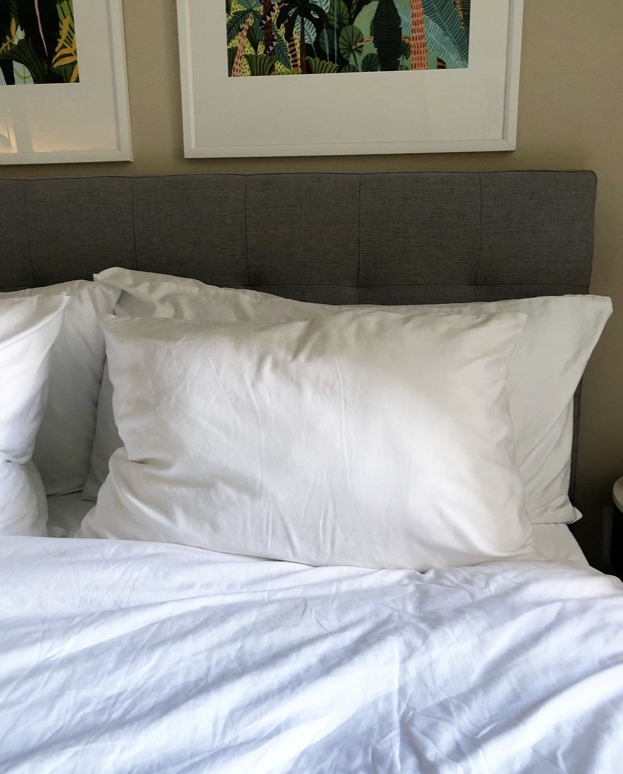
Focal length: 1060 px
Q1. Does the white pillow near (526, 384) or the stacked pillow near (334, 423) sit farther from the camera?
A1. the white pillow

Q2. Need depth of point (350, 161) from the camera.
A2. 1.87 m

Q3. Estimate the camera's range to point (501, 203).
A3. 1.72 m

